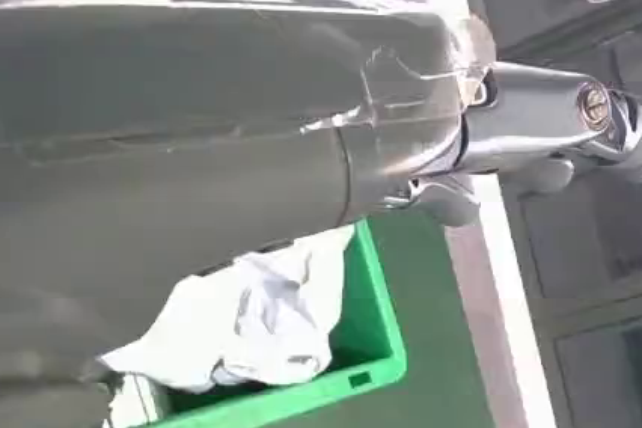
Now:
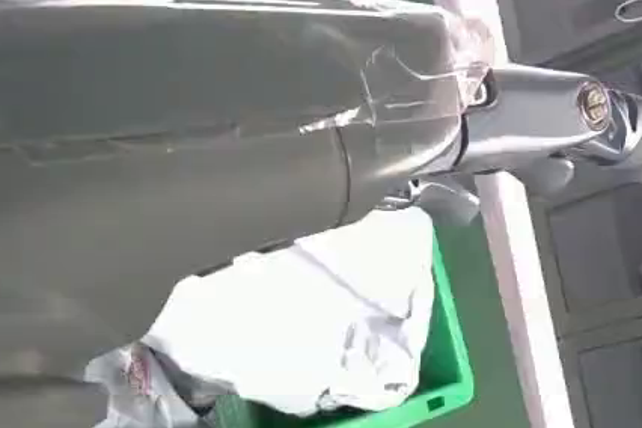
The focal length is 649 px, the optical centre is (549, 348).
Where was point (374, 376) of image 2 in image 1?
[275, 346]
